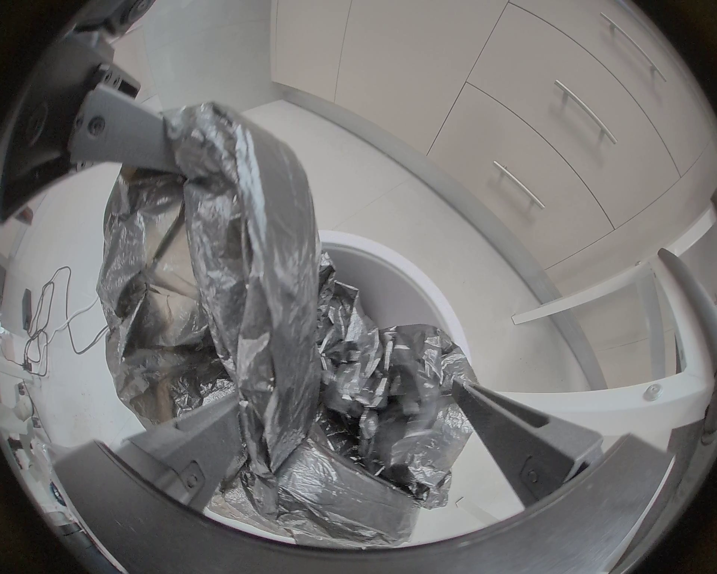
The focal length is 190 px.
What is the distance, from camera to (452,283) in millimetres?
459

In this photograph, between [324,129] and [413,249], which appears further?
[324,129]

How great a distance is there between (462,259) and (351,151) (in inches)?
19.58

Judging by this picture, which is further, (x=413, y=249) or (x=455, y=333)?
(x=413, y=249)

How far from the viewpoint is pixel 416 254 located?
46.6 cm

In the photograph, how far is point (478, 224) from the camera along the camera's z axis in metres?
0.534

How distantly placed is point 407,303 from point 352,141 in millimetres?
680

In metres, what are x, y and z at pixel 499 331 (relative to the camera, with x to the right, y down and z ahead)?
(0.376, 0.117, 0.440)

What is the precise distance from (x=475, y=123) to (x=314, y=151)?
0.471 meters

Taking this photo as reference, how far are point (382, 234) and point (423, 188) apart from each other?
0.850 feet

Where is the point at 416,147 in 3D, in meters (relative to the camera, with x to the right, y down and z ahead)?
(0.158, -0.389, 0.452)

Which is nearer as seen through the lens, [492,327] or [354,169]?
[492,327]

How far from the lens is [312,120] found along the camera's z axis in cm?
60.8

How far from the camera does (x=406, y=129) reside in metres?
0.430

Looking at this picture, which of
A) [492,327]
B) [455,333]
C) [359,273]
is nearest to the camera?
[455,333]

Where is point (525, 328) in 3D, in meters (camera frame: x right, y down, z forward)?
(0.496, 0.122, 0.461)

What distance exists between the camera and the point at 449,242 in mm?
504

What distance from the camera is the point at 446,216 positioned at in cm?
53.8

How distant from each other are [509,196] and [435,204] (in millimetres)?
222

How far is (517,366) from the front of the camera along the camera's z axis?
416 millimetres

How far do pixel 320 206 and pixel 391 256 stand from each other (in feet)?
1.246

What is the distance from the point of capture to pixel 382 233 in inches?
18.44

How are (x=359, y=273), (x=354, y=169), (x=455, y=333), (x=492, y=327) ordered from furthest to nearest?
1. (x=354, y=169)
2. (x=492, y=327)
3. (x=359, y=273)
4. (x=455, y=333)
